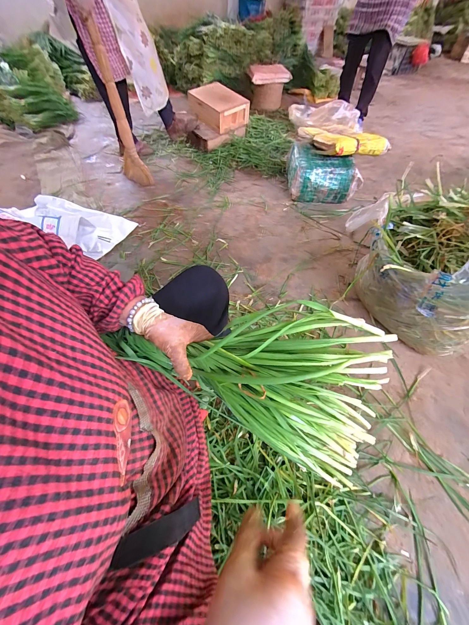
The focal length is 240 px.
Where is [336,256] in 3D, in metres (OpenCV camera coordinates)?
(0.522, -0.289, 1.250)

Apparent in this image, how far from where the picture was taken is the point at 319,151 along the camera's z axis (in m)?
1.391

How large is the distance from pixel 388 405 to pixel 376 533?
357 mm

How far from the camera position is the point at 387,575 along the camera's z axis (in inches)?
23.14

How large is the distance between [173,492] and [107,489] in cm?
17.5

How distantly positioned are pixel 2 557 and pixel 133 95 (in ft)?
8.507

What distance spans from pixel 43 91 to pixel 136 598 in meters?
2.948

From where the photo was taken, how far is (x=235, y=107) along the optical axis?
5.284ft

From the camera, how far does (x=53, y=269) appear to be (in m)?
0.267

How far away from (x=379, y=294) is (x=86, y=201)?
61.24 inches

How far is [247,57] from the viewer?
206.7 centimetres

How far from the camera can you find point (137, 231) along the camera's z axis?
1266 mm

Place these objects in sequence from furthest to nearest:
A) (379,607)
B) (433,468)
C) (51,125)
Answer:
(51,125), (433,468), (379,607)

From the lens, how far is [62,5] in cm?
109.4

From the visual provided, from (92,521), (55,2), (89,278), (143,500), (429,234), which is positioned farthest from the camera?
(55,2)

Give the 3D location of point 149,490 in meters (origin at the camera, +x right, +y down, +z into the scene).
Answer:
(-0.104, 0.216, 0.297)

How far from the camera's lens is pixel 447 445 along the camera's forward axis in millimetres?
770

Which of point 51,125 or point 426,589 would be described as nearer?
point 426,589

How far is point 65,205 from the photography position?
50.87 inches

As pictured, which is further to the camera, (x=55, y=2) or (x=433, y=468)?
(x=55, y=2)

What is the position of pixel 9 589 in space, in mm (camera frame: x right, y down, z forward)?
(-130, 160, 141)

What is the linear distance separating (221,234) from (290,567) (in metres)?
1.247

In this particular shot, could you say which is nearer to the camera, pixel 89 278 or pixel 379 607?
pixel 89 278
